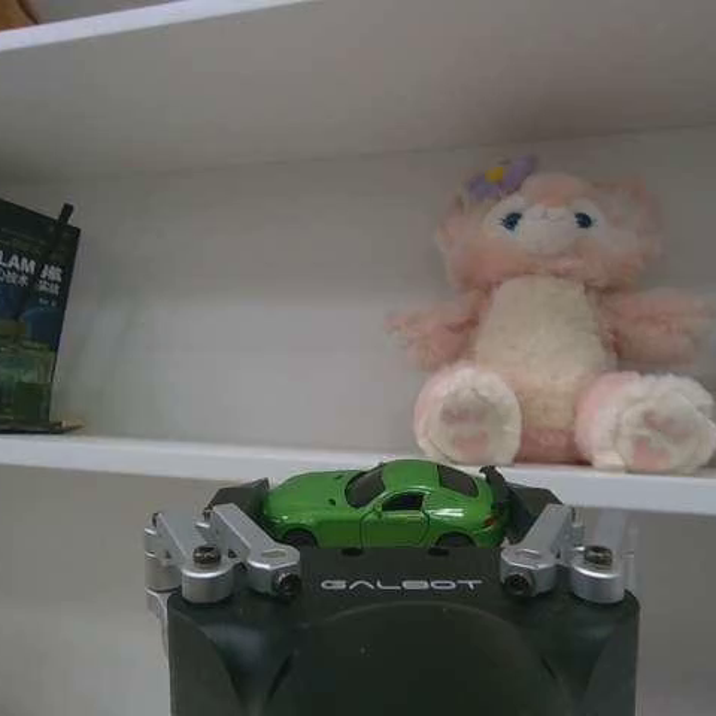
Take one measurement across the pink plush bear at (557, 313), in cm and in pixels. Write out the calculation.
True size ≈ 20.7 cm
Endpoints: (433, 308), (709, 320)
Apparent size = √((709 - 433)² + (320 - 308)²) = 276 px
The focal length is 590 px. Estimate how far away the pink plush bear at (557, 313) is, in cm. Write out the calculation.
Distance from the camera = focal length · true size / apparent size = 590 · 20.7 / 276 = 44.2 cm
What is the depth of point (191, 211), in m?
0.70
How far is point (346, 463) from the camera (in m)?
0.37
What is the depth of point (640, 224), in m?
0.49
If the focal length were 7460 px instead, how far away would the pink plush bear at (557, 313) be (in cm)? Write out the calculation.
Distance from the camera = focal length · true size / apparent size = 7460 · 20.7 / 276 = 559.5 cm
